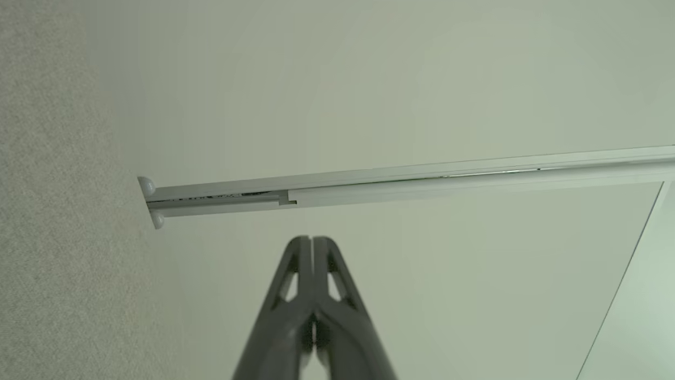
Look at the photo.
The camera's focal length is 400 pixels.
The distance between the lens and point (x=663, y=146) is 774 millimetres.
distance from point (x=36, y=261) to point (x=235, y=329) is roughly 775 millimetres
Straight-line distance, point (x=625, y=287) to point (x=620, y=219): 206 millimetres.
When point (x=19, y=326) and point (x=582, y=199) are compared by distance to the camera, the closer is point (x=19, y=326).
